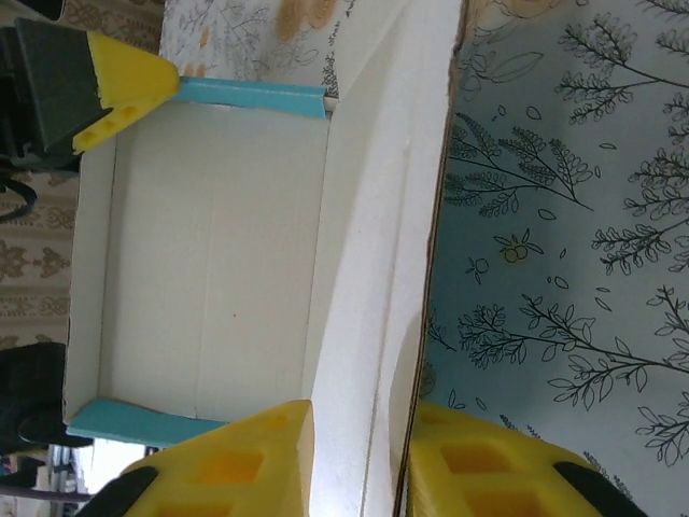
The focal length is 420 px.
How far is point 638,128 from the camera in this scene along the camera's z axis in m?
0.12

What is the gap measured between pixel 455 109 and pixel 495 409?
0.12 meters

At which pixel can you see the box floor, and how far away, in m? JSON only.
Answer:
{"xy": [205, 259], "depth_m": 0.243}

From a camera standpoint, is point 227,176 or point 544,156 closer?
point 544,156

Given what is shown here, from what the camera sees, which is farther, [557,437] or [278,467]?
[557,437]

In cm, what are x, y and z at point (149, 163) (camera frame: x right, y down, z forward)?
(-11.3, -5.4, 23.8)

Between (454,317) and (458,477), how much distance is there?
11.4cm

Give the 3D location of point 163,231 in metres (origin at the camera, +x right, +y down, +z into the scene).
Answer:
(-0.107, -0.016, 0.243)

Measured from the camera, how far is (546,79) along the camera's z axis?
0.14m

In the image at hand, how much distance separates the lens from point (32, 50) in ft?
0.62

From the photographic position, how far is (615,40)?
129 mm

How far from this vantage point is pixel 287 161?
23.7 cm

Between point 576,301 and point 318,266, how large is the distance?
0.437 feet

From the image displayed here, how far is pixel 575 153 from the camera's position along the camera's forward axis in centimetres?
13.7

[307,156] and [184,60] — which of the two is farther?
[184,60]

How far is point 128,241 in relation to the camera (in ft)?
0.81

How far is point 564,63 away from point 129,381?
0.28 metres

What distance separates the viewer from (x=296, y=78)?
0.900 feet
